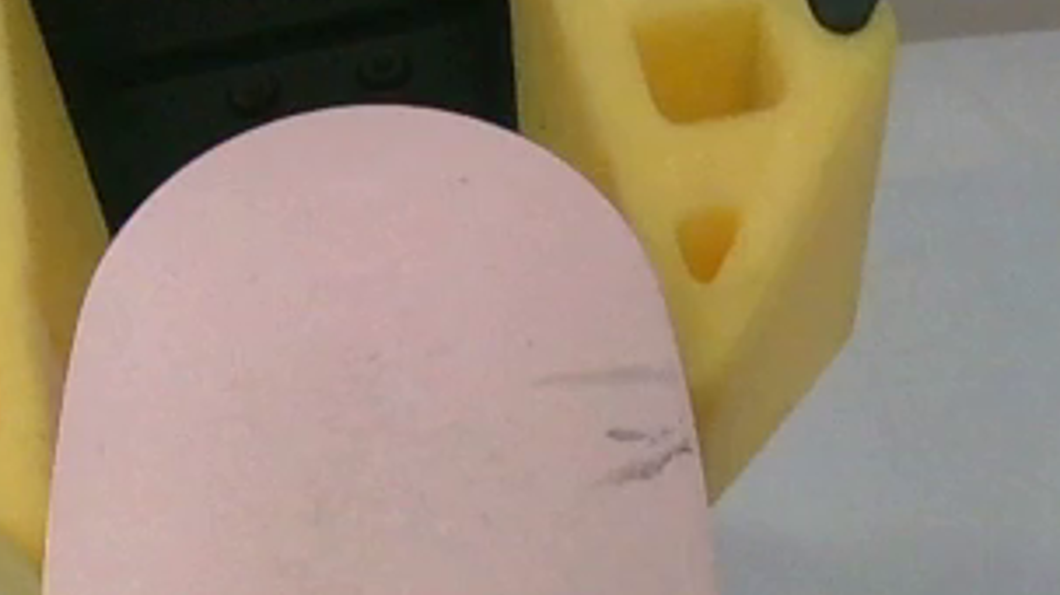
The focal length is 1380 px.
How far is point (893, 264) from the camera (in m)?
0.556
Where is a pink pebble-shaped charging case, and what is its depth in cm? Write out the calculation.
Location: (379, 589)
Opposite edges: (46, 585), (710, 562)
Apparent size = sqrt((710 - 46)^2 + (585 - 562)^2) = 664 px
Actual size ≈ 3.8 cm
Depth = focal length * actual size / apparent size = 1380 * 3.8 / 664 = 7.9 cm
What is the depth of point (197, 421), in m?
0.083
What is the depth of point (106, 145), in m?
0.156
